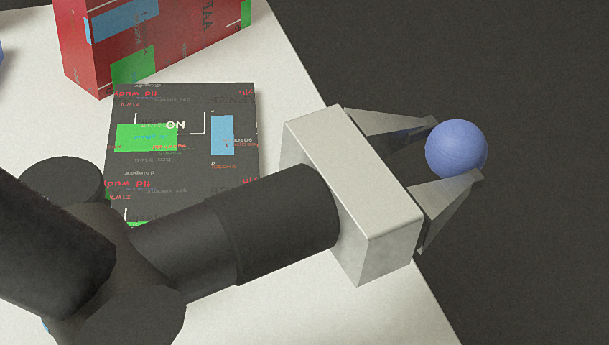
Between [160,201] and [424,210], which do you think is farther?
[160,201]

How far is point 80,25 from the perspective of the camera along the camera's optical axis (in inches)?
32.49

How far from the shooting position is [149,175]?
2.533ft

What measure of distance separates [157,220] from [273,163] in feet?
1.087

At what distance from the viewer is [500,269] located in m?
1.891

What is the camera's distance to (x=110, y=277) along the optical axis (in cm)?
44.2

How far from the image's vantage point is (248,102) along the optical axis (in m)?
0.857

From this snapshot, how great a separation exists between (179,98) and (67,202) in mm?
305

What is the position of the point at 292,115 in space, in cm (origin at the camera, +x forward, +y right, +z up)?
(86.8, -1.2, 5.6)

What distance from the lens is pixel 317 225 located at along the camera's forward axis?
50.0cm

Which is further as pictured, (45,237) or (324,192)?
(324,192)

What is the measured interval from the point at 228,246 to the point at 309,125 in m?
0.098

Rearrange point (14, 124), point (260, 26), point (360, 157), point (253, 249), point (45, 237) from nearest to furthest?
point (45, 237), point (253, 249), point (360, 157), point (14, 124), point (260, 26)

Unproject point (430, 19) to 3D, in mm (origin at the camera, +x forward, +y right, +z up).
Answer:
(2642, 377, 457)

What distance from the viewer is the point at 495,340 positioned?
174.9cm

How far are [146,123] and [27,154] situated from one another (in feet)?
0.365

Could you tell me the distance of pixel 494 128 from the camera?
225.9 centimetres
